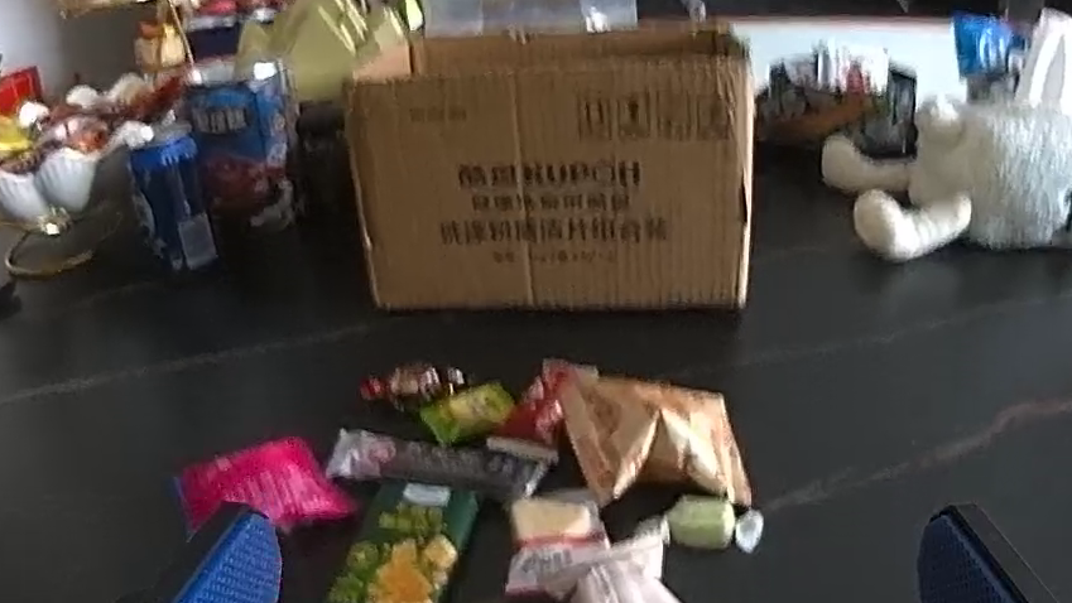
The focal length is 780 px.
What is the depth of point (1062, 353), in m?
0.412
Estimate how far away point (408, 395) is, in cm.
39.7
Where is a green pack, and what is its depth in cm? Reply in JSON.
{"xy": [399, 575], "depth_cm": 28.9}
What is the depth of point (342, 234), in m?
0.613
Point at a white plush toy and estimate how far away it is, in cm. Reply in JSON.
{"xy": [1030, 178], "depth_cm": 50.6}
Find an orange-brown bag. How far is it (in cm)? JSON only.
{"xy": [652, 437], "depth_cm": 32.7}
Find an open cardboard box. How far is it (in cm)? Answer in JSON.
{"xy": [557, 178], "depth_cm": 44.1}
